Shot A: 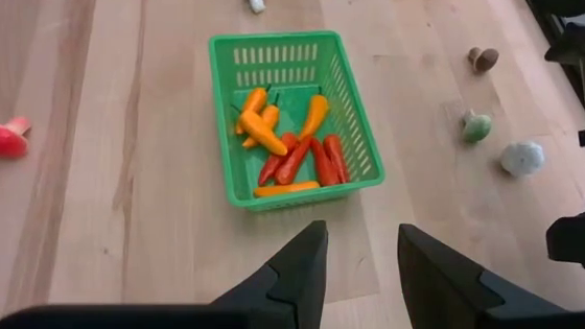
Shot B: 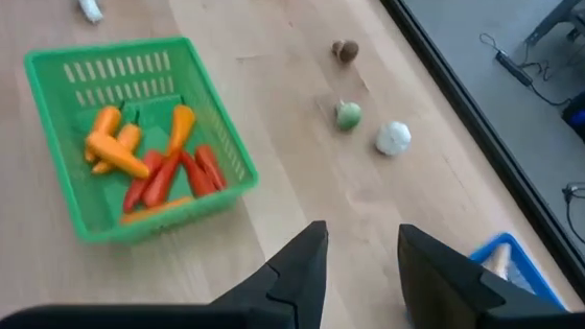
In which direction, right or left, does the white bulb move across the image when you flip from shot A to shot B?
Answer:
left
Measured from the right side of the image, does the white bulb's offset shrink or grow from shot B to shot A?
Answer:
shrink
